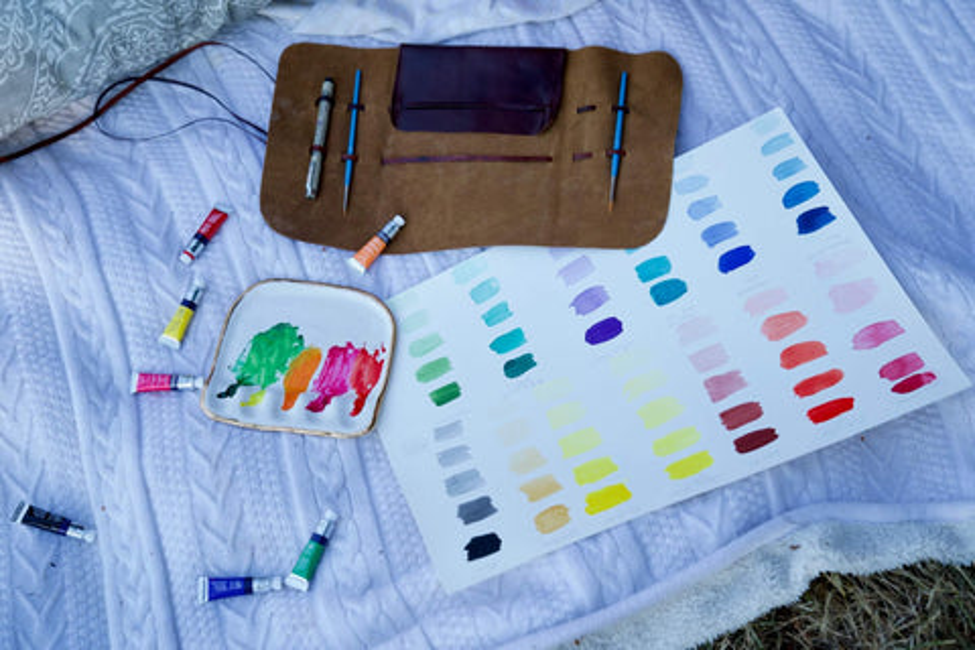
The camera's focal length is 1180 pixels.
| true width of the round paint dish near (301, 360) | 16.1 centimeters |
| the paint tube near (49, 523) breadth | 1.5 centimeters |
| the brown leather tool wrap near (476, 161) maximum length | 35.1 centimeters |
